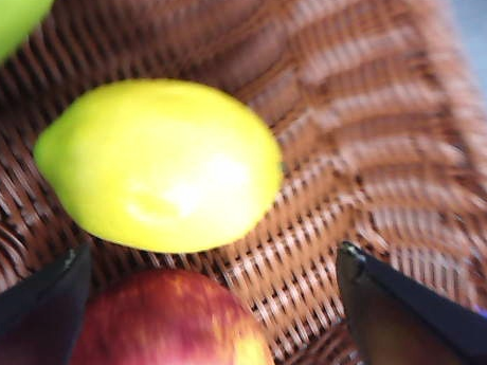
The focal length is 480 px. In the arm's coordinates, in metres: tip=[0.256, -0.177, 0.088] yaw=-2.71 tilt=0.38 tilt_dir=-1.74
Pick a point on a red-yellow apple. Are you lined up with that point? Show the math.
Red-yellow apple: at (170, 346)
Spot straight below the gripper: (201, 244)
Gap right in the image: about -0.011 m
Gap up in the image: about -0.027 m
Image right, in the arm's axes = (cos(yaw), sin(yaw)) = (cos(-2.71), sin(-2.71)) = (-0.908, -0.418)
Image up, in the arm's axes = (-sin(yaw), cos(yaw)) = (0.418, -0.908)
Move = gap right * image right + gap up * image up = -0.011 * (-0.908, -0.418) + (-0.027) * (0.418, -0.908) = (-0.001, 0.029) m
Goal = tip + move = (0.256, -0.177) + (-0.001, 0.029) = (0.255, -0.148) m
Length of the move = sqrt((-0.001)^2 + 0.029^2) = 0.029 m
Lined up (within 0.02 m)? 0.029 >= 0.02, so no
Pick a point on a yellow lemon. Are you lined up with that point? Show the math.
Yellow lemon: at (160, 166)
Spot straight below the gripper: (201, 244)
Gap right in the image: about -0.012 m
Gap up in the image: about 0.026 m
Image right, in the arm's axes = (cos(yaw), sin(yaw)) = (cos(-2.71), sin(-2.71)) = (-0.908, -0.418)
Image up, in the arm's axes = (-sin(yaw), cos(yaw)) = (0.418, -0.908)
Move = gap right * image right + gap up * image up = -0.012 * (-0.908, -0.418) + 0.026 * (0.418, -0.908) = (0.022, -0.019) m
Goal = tip + move = (0.256, -0.177) + (0.022, -0.019) = (0.278, -0.196) m
Length of the move = sqrt(0.022^2 + (-0.019)^2) = 0.029 m
Lined up (within 0.02 m)? 0.029 >= 0.02, so no
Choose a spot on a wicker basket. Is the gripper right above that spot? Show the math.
Wicker basket: at (344, 67)
Spot straight below the gripper: (201, 244)
Gap right in the image: about 0.065 m
Gap up in the image: about 0.062 m
Image right, in the arm's axes = (cos(yaw), sin(yaw)) = (cos(-2.71), sin(-2.71)) = (-0.908, -0.418)
Image up, in the arm's axes = (-sin(yaw), cos(yaw)) = (0.418, -0.908)
Move = gap right * image right + gap up * image up = 0.065 * (-0.908, -0.418) + 0.062 * (0.418, -0.908) = (-0.033, -0.083) m
Goal = tip + move = (0.256, -0.177) + (-0.033, -0.083) = (0.223, -0.260) m
Length of the move = sqrt((-0.033)^2 + (-0.083)^2) = 0.089 m
Lined up (within 0.02 m)? 0.089 >= 0.02, so no
